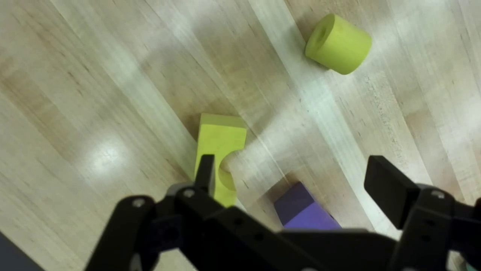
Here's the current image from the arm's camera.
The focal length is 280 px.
Input: Does the yellow block at <338, 46> stretch wider than 10 cm? (yes/no)
Output: No.
Input: Along the viewing direction, how far away is the yellow block at <338, 46>? Use cm. Digits only.
Output: 20.9
Input: What distance is the purple block at <301, 213> from the camera at? Use cm. Digits only.
Output: 24.6
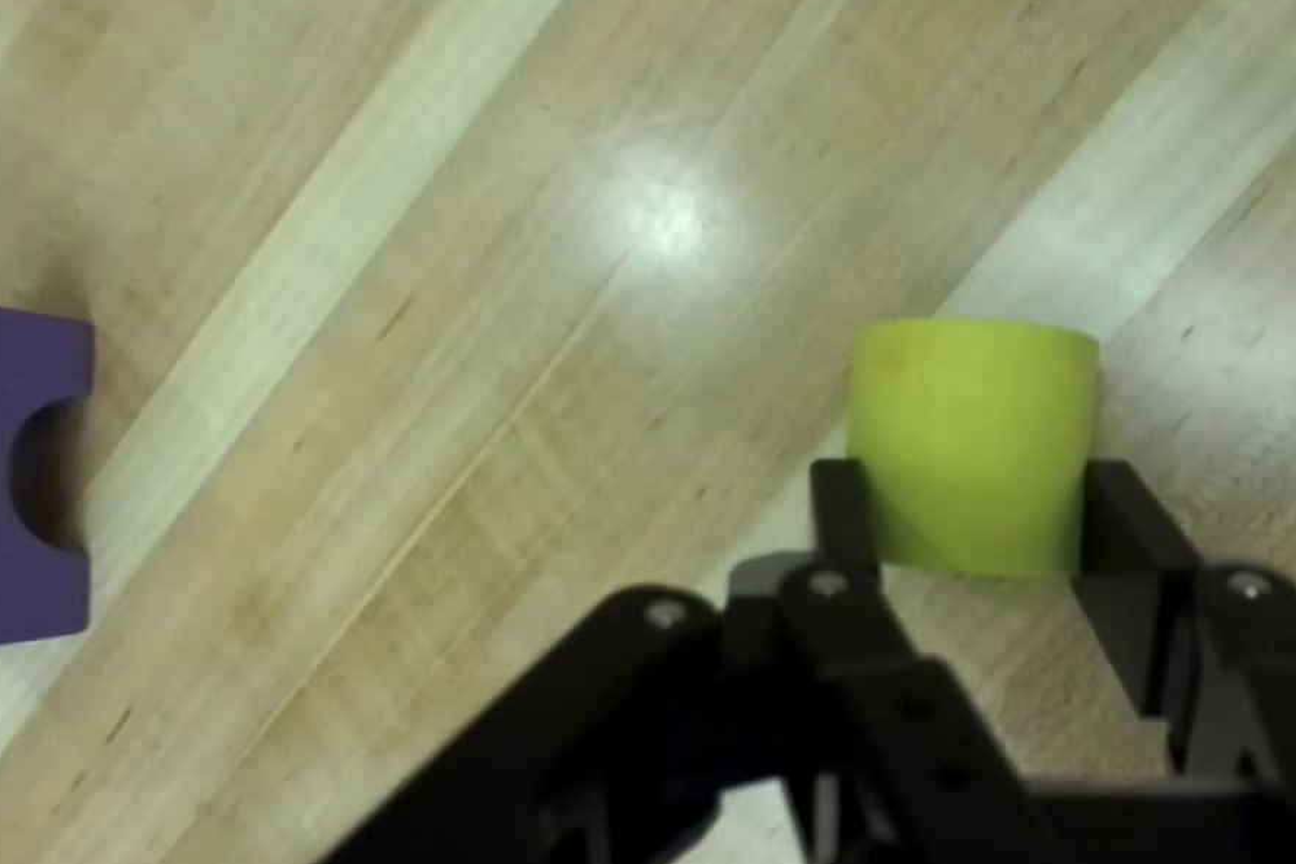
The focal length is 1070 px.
Input: Along the viewing direction, how far away is the yellow block at <975, 387>? Use cm. Digits only.
Output: 15.3
